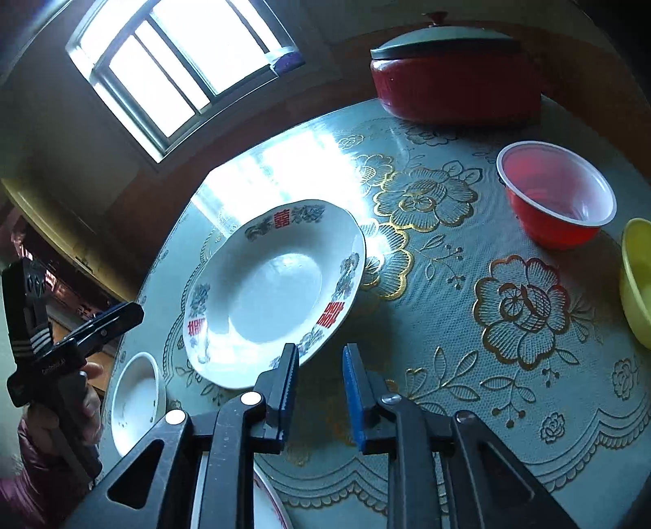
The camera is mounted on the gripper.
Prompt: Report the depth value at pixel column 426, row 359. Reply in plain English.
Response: That's 6.3 in.

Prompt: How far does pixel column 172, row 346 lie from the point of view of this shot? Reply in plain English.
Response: Around 11.8 in.

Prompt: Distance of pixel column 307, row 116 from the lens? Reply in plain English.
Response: 41.0 in.

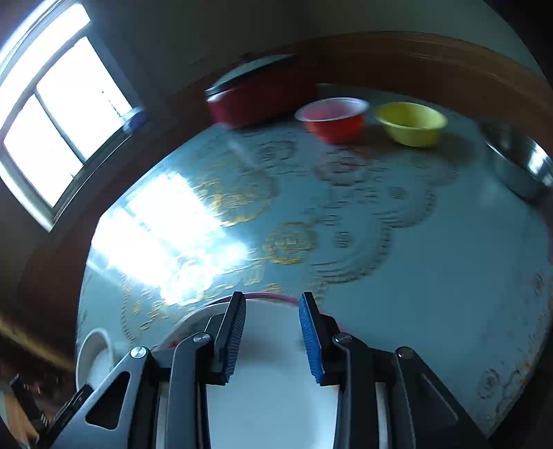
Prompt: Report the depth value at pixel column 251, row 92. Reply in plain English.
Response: That's 16.4 in.

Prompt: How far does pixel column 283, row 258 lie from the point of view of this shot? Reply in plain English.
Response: Around 8.9 in.

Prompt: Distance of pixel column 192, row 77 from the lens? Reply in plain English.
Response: 36.5 in.

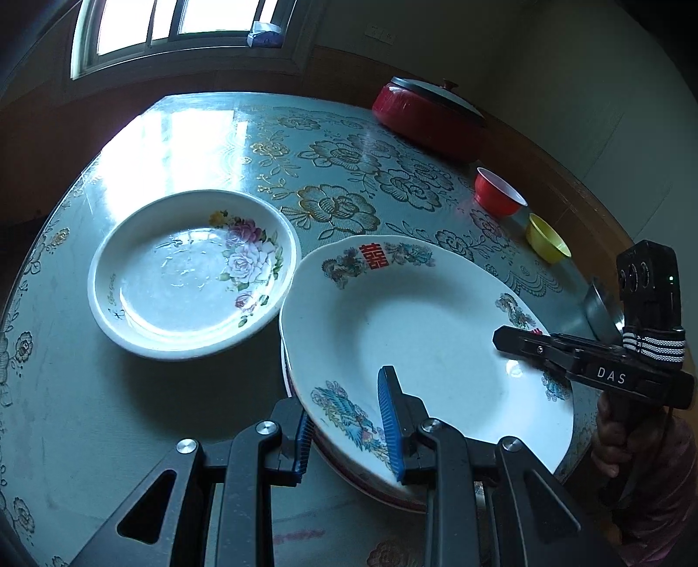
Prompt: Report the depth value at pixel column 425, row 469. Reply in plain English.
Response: That's 2.6 in.

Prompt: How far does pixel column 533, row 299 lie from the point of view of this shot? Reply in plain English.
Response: Around 12.0 in.

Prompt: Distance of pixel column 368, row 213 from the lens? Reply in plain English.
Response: 11.5 in.

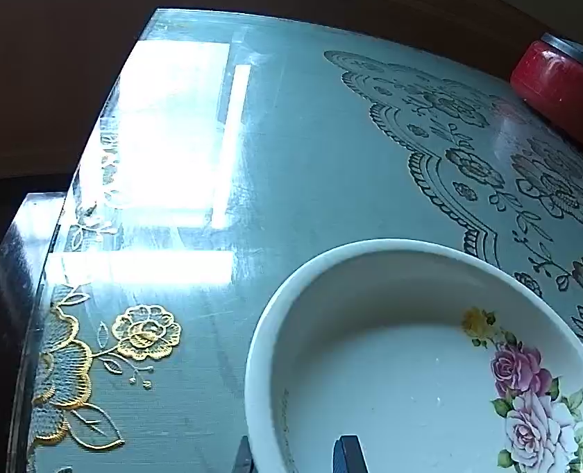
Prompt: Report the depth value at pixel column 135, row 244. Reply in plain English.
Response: That's 7.5 in.

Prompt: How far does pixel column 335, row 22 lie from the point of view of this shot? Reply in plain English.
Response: Around 47.6 in.

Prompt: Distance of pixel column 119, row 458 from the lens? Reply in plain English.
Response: 4.5 in.

